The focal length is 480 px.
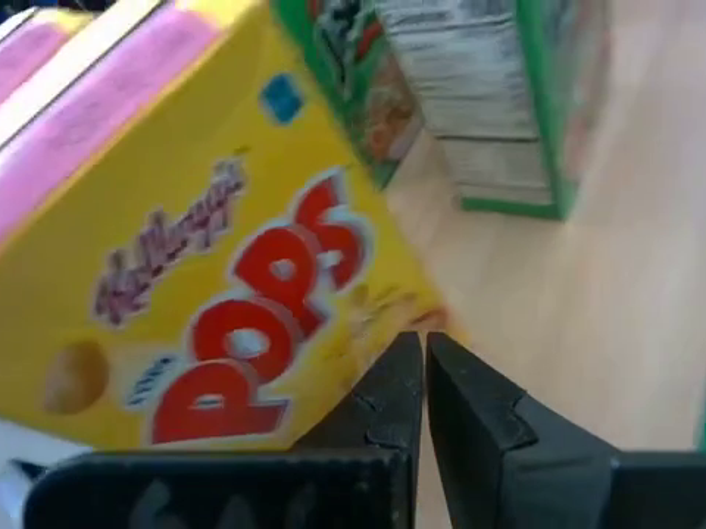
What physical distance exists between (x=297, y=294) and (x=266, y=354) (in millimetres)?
13

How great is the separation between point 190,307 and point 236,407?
0.083 ft

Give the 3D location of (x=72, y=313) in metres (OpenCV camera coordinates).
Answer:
(-0.039, 0.007, 0.067)

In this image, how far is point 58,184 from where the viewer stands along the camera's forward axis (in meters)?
0.063

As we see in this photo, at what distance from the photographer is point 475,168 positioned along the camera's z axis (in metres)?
0.163

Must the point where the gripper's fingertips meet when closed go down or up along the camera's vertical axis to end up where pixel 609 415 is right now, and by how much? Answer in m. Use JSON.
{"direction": "down", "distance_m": 0.021}

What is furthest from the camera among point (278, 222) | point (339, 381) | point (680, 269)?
point (680, 269)

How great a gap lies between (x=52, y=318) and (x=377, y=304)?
0.068m

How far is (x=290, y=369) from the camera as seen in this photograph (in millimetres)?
101

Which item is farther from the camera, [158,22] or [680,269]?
[680,269]

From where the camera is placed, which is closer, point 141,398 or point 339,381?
point 141,398

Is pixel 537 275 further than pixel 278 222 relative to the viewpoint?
Yes

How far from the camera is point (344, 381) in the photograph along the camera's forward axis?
115 mm

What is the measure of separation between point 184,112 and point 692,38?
21.1 cm

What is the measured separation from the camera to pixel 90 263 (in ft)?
0.220

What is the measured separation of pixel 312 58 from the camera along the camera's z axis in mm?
167

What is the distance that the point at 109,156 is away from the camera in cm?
6.5

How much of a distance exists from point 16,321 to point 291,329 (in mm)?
47

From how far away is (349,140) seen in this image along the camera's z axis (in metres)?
0.192

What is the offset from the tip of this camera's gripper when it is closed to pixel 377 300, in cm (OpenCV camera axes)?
(-1.0, -1.1, 0.6)

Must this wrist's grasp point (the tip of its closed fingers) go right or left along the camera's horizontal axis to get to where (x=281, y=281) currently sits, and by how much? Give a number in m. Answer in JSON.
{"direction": "left", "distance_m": 0.030}

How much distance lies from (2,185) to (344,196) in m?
0.055

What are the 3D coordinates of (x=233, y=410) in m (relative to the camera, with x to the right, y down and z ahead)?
(-0.023, 0.029, 0.094)

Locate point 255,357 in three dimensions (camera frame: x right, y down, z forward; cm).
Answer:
(-1.9, 1.8, 9.4)

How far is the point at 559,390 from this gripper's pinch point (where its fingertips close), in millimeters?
54

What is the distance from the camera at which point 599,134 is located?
0.590 ft

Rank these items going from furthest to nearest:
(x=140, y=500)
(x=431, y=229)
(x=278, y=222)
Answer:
(x=431, y=229), (x=278, y=222), (x=140, y=500)
